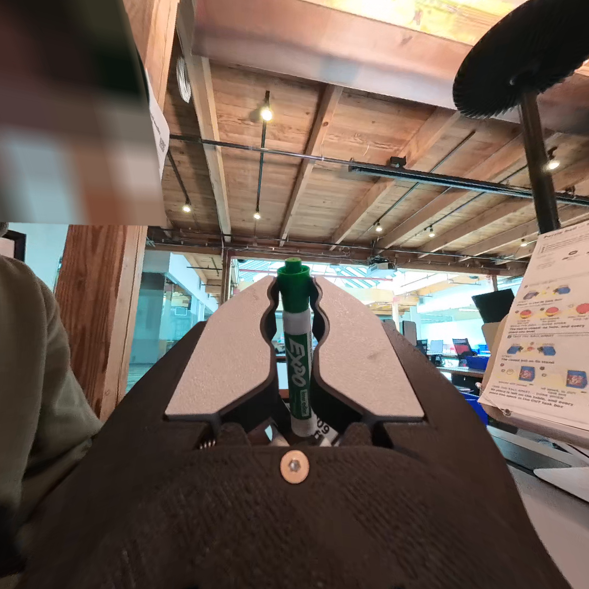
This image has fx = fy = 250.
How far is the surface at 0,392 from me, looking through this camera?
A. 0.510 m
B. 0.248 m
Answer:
B
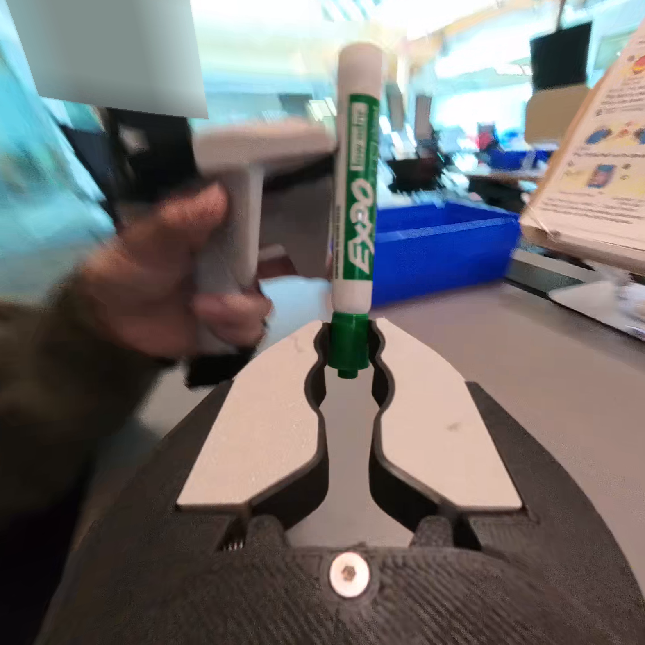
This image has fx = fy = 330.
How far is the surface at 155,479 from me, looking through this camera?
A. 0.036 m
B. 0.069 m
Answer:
B
